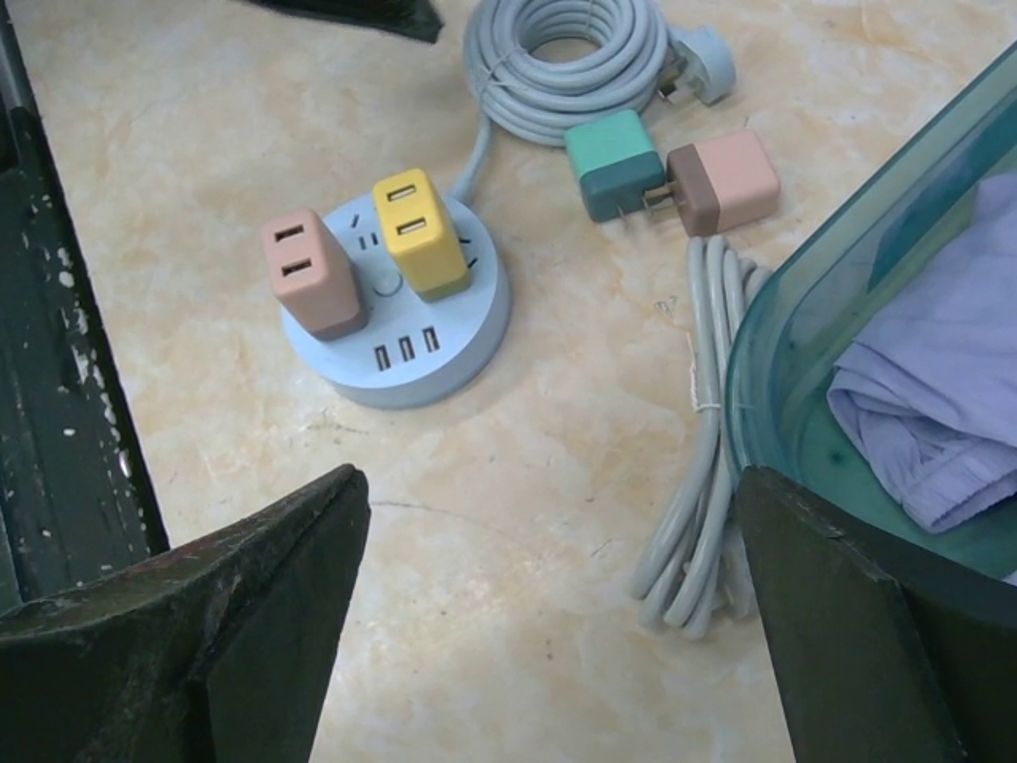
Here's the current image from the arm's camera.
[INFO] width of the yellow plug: 3 cm
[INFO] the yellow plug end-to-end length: 6 cm
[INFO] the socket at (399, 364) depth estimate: 31 cm
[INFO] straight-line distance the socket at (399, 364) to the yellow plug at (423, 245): 6 cm
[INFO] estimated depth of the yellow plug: 28 cm
